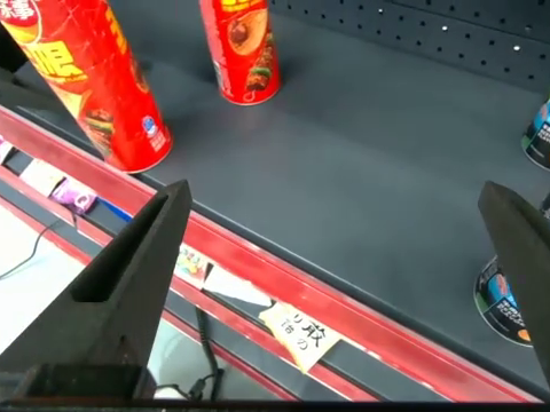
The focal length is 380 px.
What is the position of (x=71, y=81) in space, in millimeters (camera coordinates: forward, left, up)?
(264, 135, 83)

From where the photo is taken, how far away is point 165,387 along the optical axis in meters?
1.108

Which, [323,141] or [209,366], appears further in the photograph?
[209,366]

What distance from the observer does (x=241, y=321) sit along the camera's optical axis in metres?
0.700

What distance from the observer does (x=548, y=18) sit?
32.7 centimetres

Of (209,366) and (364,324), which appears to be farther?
(209,366)

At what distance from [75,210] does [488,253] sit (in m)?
0.836

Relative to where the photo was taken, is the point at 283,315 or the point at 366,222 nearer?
the point at 366,222

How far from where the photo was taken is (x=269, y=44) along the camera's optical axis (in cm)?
36.0

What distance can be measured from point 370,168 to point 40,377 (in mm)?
310

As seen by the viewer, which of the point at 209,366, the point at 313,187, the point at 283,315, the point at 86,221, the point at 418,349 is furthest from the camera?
the point at 209,366

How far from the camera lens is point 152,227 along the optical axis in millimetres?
96

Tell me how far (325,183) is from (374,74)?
0.526 ft

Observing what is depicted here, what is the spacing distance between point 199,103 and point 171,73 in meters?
0.070

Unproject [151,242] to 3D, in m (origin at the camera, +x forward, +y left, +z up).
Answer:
(0.091, 0.029, -0.009)

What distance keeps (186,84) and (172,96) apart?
0.90 inches

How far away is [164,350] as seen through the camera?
117.1 cm

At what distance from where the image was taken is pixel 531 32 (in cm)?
34.2

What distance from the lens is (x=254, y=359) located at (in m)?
1.021

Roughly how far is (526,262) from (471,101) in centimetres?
34.3

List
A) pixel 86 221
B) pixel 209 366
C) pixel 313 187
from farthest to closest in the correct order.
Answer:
1. pixel 209 366
2. pixel 86 221
3. pixel 313 187

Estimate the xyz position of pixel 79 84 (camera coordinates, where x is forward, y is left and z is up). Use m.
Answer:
(0.266, 0.131, 0.082)

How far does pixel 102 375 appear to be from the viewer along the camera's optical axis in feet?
0.213
